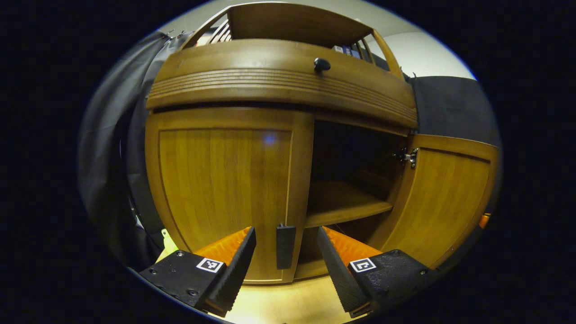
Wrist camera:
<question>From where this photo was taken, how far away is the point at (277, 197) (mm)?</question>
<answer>The point at (277, 197) sits about 217mm away.</answer>
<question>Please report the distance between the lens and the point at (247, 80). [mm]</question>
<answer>It's 152mm away.</answer>
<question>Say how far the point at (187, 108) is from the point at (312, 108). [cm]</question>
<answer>They're about 17.9cm apart.</answer>
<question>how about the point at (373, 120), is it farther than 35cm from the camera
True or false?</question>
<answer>false</answer>
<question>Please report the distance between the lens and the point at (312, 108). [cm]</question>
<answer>About 18.9cm.</answer>
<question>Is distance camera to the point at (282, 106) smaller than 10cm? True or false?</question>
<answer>false</answer>
